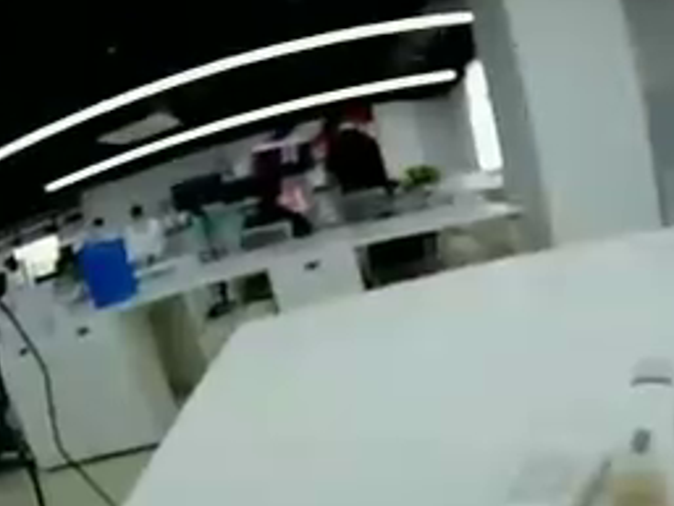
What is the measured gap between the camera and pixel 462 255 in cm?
362.7

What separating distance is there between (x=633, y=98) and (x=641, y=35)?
89.8cm

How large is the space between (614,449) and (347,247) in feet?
6.882

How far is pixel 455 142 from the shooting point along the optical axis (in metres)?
5.152

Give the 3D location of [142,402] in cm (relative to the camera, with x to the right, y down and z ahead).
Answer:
(-94.6, 67.2, 249.4)

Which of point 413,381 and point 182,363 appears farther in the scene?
point 182,363

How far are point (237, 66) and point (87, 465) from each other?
349.1cm

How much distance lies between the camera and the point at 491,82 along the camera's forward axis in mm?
2994

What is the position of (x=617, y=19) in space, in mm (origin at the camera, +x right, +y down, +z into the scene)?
(1416, -1333, 2543)

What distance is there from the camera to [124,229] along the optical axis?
4950 mm

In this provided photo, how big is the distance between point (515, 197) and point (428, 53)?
268.2cm

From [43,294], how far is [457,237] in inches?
100.43

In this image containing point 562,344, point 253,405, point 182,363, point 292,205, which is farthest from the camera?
point 292,205

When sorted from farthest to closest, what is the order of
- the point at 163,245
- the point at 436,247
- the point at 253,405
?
the point at 163,245 → the point at 436,247 → the point at 253,405

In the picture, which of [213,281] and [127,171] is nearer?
[213,281]

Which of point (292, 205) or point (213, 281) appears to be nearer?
point (213, 281)

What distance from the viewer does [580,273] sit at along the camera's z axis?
89.5 cm

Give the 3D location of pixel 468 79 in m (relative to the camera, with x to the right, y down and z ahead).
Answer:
(1.122, -1.600, 4.789)

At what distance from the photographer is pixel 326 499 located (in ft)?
1.269

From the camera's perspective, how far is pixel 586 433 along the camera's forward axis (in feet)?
1.238

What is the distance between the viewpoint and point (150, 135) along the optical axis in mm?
5068

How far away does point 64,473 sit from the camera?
2.477 meters

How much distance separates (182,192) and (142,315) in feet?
8.452
